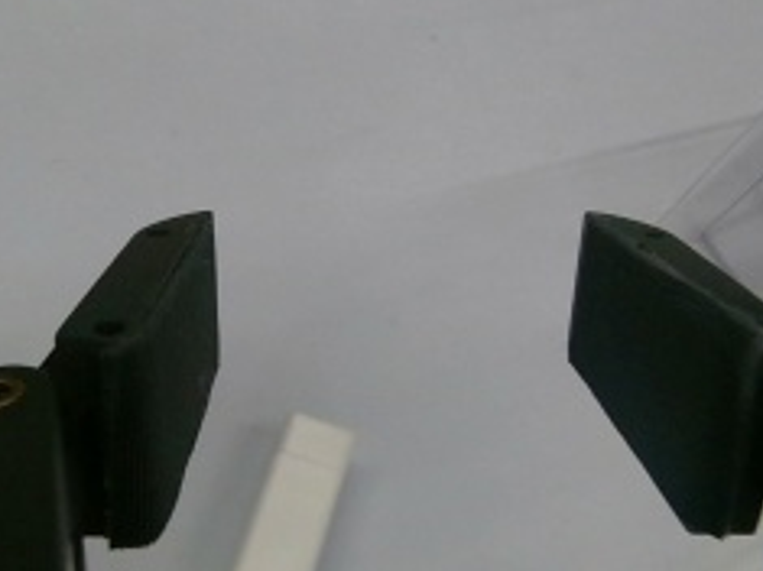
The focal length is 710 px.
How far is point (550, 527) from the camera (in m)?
0.21
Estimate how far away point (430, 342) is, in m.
0.23
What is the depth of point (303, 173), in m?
0.26
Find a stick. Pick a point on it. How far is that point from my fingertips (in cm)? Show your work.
Where the fingertips would meet: at (413, 272), depth: about 11.2 cm
Stick: at (290, 536), depth: about 18.2 cm
Forward = object depth - fingertip depth = 18.2 - 11.2 = 7.0 cm
Right of the fingertips: about -2.5 cm
Down from the fingertips: about 7.0 cm
Total distance = sqrt(forward^2 + right^2 + down^2) = sqrt(7.0^2 + (-2.5)^2 + 7.0^2) = 10.2 cm
